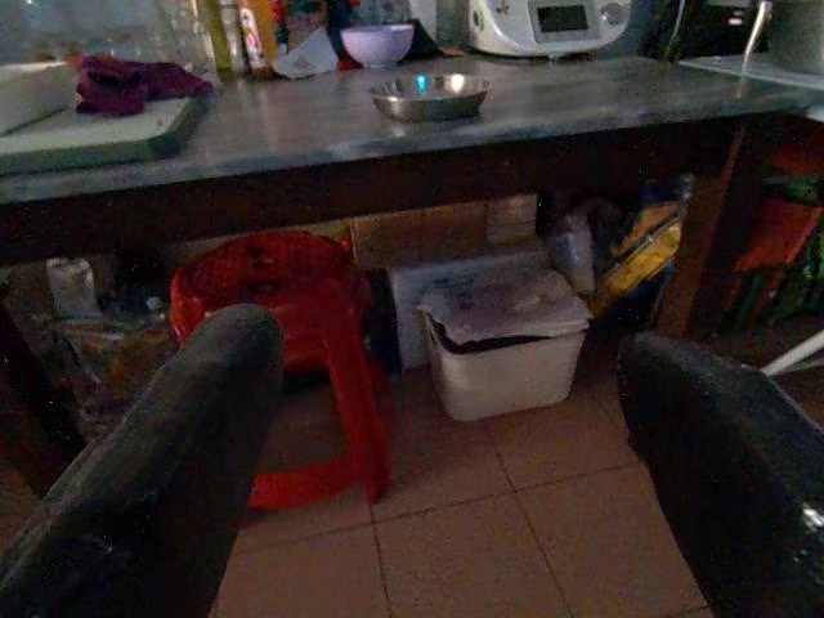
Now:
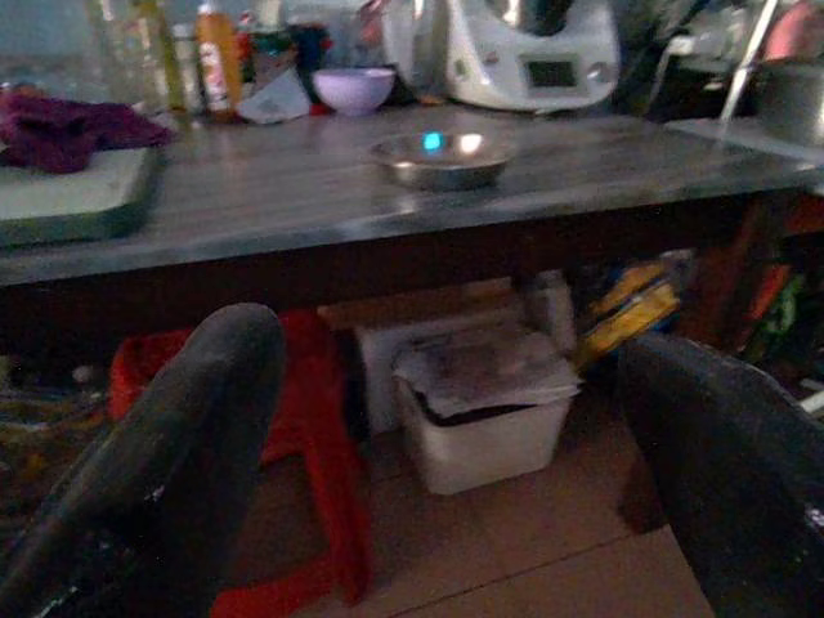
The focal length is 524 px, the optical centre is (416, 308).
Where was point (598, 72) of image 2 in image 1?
[608, 14]
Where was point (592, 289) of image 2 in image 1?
[614, 233]
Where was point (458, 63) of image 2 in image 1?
[475, 14]
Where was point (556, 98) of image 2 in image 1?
[567, 42]
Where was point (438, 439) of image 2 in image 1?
[454, 365]
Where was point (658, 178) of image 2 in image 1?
[628, 105]
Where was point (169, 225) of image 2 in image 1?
[200, 151]
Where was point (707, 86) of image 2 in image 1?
[729, 22]
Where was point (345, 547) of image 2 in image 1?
[366, 451]
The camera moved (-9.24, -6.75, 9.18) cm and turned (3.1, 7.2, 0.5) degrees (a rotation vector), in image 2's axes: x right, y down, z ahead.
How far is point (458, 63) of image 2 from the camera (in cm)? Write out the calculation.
Match in image 1: (475, 14)
Lens distortion: small
With the camera's turn undone = (475, 14) rotated by (-3.1, -7.2, -0.5) degrees = (406, 52)
Disparity in x = 406 − 458 = -52 px
Pixels from centre = 406 − 416 = -10 px
Depth = (focal length × move right − pixels from centre × move ahead) / disparity = (524 × (-9.24) − (-10) × 9.18) / (-52) = (-4841.76 − (-91.8)) / (-52) = -4749.96 / (-52) = 91.3 cm
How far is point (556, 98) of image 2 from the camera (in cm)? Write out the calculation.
Match in image 1: (567, 42)
Lens distortion: small
With the camera's turn undone = (567, 42) rotated by (-3.1, -7.2, -0.5) degrees = (493, 82)
Disparity in x = 493 − 556 = -63 px
Pixels from centre = 493 − 416 = 77 px
Depth = (focal length × move right − pixels from centre × move ahead) / disparity = (524 × (-9.24) − 77 × 9.18) / (-63) = (-4841.76 − 706.86) / (-63) = -5548.62 / (-63) = 88.1 cm
